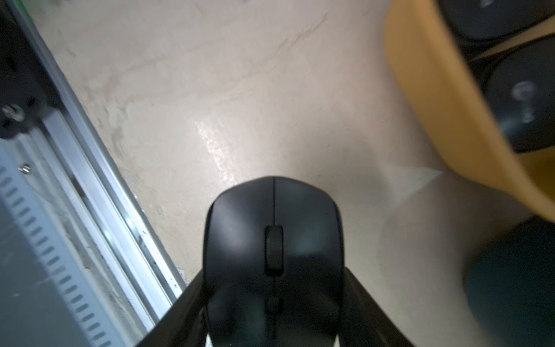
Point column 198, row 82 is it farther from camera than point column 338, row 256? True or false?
True.
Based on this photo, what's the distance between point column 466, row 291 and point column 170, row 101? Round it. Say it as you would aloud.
Eleven inches.
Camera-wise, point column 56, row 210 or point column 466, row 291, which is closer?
Point column 466, row 291.
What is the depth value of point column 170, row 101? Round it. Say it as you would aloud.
Seven inches.
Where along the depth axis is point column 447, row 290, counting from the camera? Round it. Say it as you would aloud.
Six inches.
